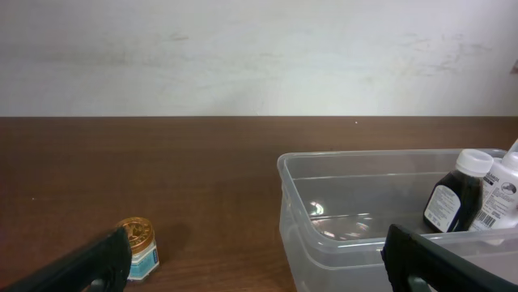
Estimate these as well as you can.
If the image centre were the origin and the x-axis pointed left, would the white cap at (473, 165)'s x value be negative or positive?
Negative

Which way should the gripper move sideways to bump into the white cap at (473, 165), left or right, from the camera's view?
Right

